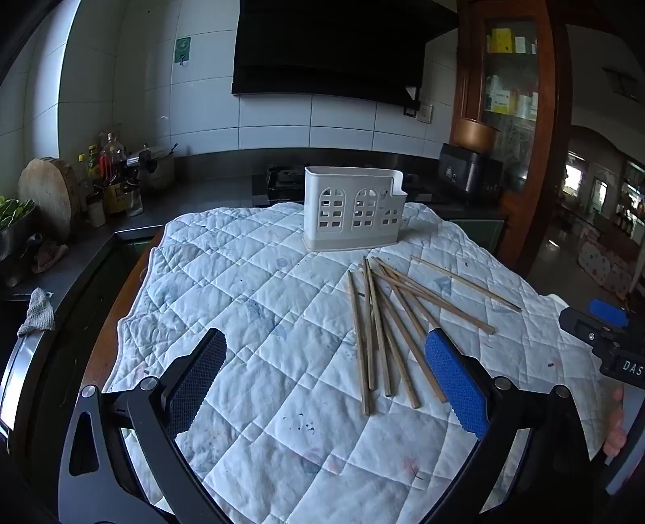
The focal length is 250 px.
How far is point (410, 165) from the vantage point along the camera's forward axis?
1.247m

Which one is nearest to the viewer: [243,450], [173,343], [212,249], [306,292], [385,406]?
[243,450]

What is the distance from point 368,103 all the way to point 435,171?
569mm

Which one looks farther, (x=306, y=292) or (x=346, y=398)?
(x=306, y=292)

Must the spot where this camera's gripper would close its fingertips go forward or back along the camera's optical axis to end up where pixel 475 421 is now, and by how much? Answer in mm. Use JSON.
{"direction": "back", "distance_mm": 74}

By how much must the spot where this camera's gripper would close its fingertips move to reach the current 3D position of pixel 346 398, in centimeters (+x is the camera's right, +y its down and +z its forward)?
(2.1, 9.9, 8.4)

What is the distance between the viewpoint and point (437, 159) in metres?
1.292

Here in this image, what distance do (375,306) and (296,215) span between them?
0.346 meters

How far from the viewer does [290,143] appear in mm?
1060

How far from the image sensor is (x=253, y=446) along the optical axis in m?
0.164

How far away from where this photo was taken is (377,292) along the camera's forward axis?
36.1 centimetres

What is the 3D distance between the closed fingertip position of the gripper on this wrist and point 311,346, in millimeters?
153

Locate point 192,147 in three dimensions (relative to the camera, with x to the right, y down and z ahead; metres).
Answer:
(-0.602, -0.515, 0.929)

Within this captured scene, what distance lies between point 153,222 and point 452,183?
1173 millimetres

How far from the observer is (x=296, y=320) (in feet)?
1.003

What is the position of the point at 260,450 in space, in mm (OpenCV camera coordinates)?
(-55, 162, 161)

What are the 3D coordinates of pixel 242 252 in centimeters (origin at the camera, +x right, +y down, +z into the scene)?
(-15.0, -1.5, 43.4)

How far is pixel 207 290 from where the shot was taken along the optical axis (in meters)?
0.338

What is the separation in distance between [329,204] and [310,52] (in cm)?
85.9

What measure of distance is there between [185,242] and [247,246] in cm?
14.4

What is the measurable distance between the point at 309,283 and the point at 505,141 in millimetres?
1295

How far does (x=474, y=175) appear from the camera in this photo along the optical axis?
884 mm

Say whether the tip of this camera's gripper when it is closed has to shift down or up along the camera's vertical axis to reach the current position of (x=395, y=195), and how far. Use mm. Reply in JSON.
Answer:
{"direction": "up", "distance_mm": 157}

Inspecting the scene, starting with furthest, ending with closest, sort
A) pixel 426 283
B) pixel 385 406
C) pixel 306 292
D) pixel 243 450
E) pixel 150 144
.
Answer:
pixel 150 144
pixel 426 283
pixel 306 292
pixel 385 406
pixel 243 450

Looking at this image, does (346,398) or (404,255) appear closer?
(346,398)

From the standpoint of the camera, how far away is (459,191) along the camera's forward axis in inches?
38.01

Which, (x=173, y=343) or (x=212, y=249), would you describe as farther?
(x=212, y=249)
